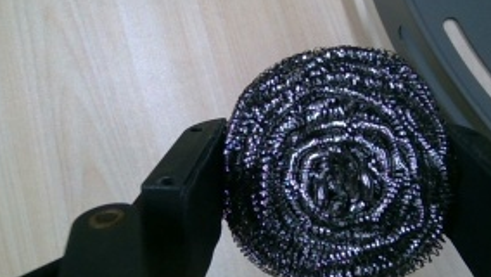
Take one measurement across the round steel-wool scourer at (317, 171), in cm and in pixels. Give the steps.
Physical size: about 4.4 cm
Opposite edges: (227, 171), (446, 171)
Apparent size = 446 - 227 = 219 px
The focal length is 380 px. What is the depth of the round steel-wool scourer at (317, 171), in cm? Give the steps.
Depth = focal length * physical size / apparent size = 380 * 4.4 / 219 = 7.6 cm
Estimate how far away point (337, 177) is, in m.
0.07
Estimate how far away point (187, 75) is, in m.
0.19
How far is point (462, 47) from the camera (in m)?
0.19
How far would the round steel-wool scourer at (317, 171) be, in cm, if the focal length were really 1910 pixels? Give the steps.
Depth = focal length * physical size / apparent size = 1910 * 4.4 / 219 = 38.4 cm
